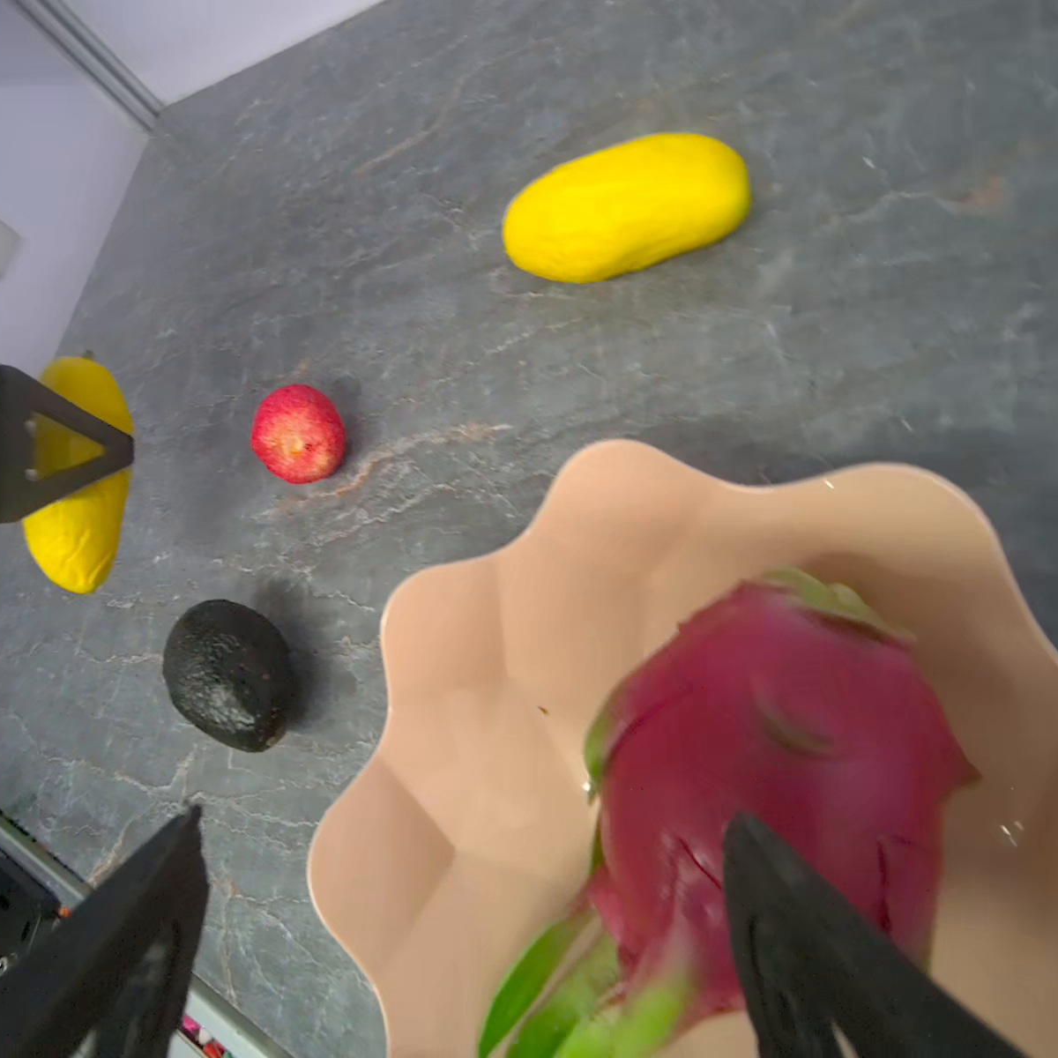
Need the yellow fruit at pixel x=656, y=196's length. No need to be exact.
roughly 12 cm
From the camera's point of view, which is nearer: the yellow fruit at pixel x=656, y=196 or the dragon fruit at pixel x=779, y=718?
the dragon fruit
Range to the black-green avocado? No need to be exact.
roughly 30 cm
Give your best guess for how wide the black-green avocado is. No need to be exact.
roughly 8 cm
